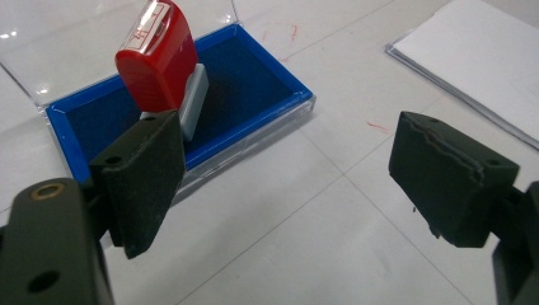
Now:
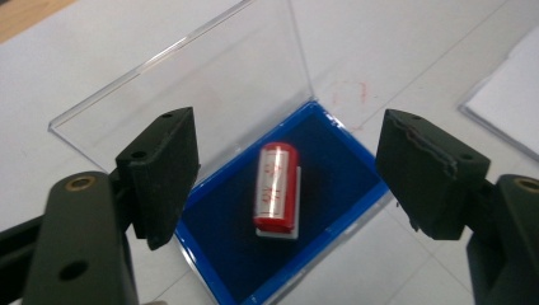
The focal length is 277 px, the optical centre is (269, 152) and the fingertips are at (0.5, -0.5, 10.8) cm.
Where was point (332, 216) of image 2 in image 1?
[235, 121]
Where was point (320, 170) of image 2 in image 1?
[232, 82]
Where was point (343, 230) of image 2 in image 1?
[245, 136]
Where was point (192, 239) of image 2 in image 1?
[70, 131]
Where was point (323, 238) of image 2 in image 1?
[220, 140]
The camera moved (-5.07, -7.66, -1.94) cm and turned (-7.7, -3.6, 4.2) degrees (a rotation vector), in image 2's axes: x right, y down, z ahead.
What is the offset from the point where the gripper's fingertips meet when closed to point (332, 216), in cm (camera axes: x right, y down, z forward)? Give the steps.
Match in image 1: (235, 121)
Lens distortion: small
Without the rotation = (235, 121) rotated by (7.7, 3.6, -4.2) degrees = (248, 85)
Disparity in y = 85 − 216 = -131 px
Pixels from centre = 85 − 152 = -67 px
Depth = (focal length × move down − pixels from centre × move ahead) / disparity = (277 × (-7.66) − (-67) × (-1.94)) / (-131) = (-2121.82 − 129.98) / (-131) = -2251.8 / (-131) = 17.2 cm
Right of the camera = (x − centre x) × depth / focal length = (332 − 269) × 17.2 / 277 = 3.9 cm
Down from the camera = (y − centre y) × depth / focal length = (216 − 152) × 17.2 / 277 = 4.0 cm
Offset = (right, down, depth) − fingertips = (3.9, 4.0, 17.2) − (0.5, -0.5, 10.8) = (3.4, 4.5, 6.4) cm
Between the fingers? no
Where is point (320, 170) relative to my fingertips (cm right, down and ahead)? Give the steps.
Match in image 1: (232, 82)
Lens distortion: small
Without the rotation = (232, 82) rotated by (7.7, 3.6, -4.2) degrees = (242, 44)
Disparity in y = 44 − 170 = -126 px
Pixels from centre = 44 − 152 = -108 px
Depth = (focal length × move down − pixels from centre × move ahead) / disparity = (277 × (-7.66) − (-108) × (-1.94)) / (-126) = (-2121.82 − 209.52) / (-126) = -2331.34 / (-126) = 18.5 cm
Right of the camera = (x − centre x) × depth / focal length = (320 − 269) × 18.5 / 277 = 3.4 cm
Down from the camera = (y − centre y) × depth / focal length = (170 − 152) × 18.5 / 277 = 1.2 cm
Offset = (right, down, depth) − fingertips = (3.4, 1.2, 18.5) − (0.5, -0.5, 10.8) = (2.9, 1.7, 7.7) cm
Between the fingers? no
